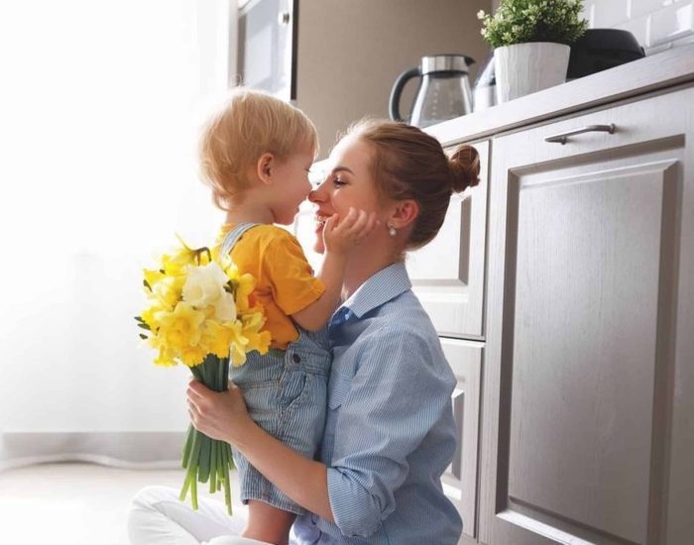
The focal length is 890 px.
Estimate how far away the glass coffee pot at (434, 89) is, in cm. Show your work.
Edge pixels: (389, 95), (472, 95)
Physical size ≈ 21.0 cm
Size in pixels = 472 - 389 = 83 px
Distance = focal length * physical size / size in pixels = 890 * 21.0 / 83 = 225.2 cm
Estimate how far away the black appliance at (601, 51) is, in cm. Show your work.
Edge pixels: (566, 76), (644, 51)
Physical size ≈ 17.3 cm
Size in pixels = sqrt((644 - 566)^2 + (76 - 51)^2) = 82 px
Distance = focal length * physical size / size in pixels = 890 * 17.3 / 82 = 187.8 cm
